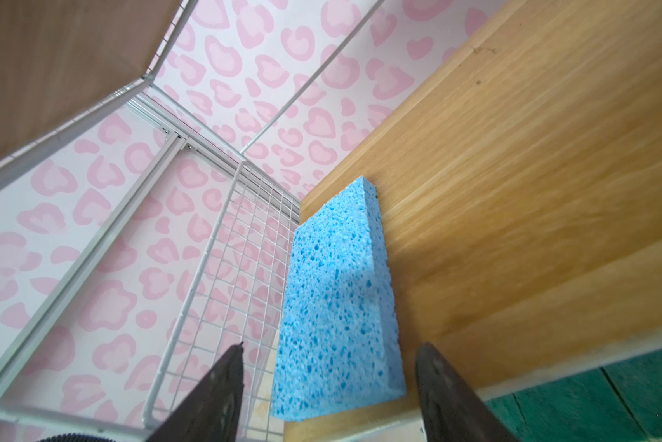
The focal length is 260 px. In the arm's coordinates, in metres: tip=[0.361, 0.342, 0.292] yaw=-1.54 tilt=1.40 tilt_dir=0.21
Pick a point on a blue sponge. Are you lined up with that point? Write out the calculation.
Blue sponge: pixel (339, 363)
Where the gripper would land if lowered vertically: (368, 377)
Offset right in the image ~ -0.016 m
Offset up in the image ~ 0.009 m
Image right, in the arm's axes = (cos(yaw), sin(yaw)) = (cos(-1.54), sin(-1.54)) = (0.031, -1.000)
Image up, in the arm's axes = (-sin(yaw), cos(yaw)) = (1.000, 0.031)
Move = offset right * image right + offset up * image up = -0.016 * (0.031, -1.000) + 0.009 * (1.000, 0.031) = (0.009, 0.016) m
New position = tip + move = (0.361, 0.342) + (0.009, 0.016) = (0.370, 0.358) m
Length of the move = sqrt(0.009**2 + 0.016**2) = 0.018 m
Lined up (within 0.02 m)? 0.018 < 0.02, so yes
